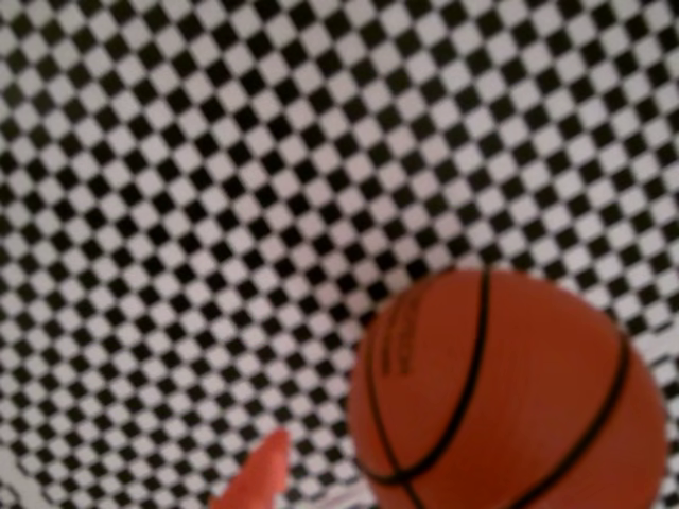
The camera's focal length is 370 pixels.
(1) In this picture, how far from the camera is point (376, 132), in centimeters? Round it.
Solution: 11 cm.
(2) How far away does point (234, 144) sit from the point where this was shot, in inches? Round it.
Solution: 4 in.
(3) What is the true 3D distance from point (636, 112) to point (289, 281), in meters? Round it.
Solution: 0.11 m.
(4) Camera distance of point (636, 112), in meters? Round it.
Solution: 0.10 m.
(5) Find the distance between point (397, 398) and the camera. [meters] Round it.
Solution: 0.07 m.
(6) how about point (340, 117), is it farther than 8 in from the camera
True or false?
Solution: False.
